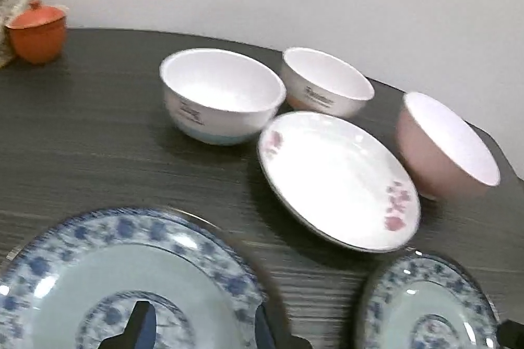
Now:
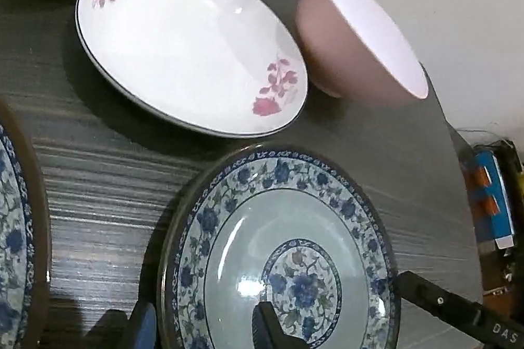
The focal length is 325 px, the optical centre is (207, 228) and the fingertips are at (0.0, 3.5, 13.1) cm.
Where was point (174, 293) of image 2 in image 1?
out of view
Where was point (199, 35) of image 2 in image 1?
[338, 174]
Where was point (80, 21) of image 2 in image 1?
[267, 173]
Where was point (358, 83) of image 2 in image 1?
[448, 186]
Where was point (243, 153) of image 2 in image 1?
[389, 261]
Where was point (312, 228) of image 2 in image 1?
[437, 305]
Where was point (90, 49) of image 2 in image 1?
[281, 195]
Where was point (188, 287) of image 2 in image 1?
out of view
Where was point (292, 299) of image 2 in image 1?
out of view
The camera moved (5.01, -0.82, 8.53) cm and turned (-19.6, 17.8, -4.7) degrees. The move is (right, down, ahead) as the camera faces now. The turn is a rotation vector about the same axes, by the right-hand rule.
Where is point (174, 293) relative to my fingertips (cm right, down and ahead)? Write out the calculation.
Same point in image 1: out of view, so can't triangulate
Depth by eye: about 14.2 cm
Right of the camera = (x - centre x) * depth / focal length = (174 - 207) * 14.2 / 325 = -1.4 cm
Down from the camera = (y - centre y) * depth / focal length = (293 - 228) * 14.2 / 325 = 2.8 cm
Offset = (right, down, depth) - fingertips = (-1.4, 2.8, 14.2) - (0.0, 3.5, 13.1) = (-1.4, -0.7, 1.1) cm
Would the fingertips close on that exact spot? maybe
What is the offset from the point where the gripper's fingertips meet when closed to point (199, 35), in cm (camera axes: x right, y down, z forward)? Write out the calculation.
Same point in image 1: (338, 174)
Lens distortion: too large to triangulate
Depth by eye: about 21.0 cm
Right of the camera: about -0.6 cm
Down from the camera: about -14.3 cm
Offset = (right, down, depth) - fingertips = (-0.6, -14.3, 21.0) - (0.0, 3.5, 13.1) = (-0.6, -17.8, 7.9) cm
Would the fingertips close on that exact spot? no
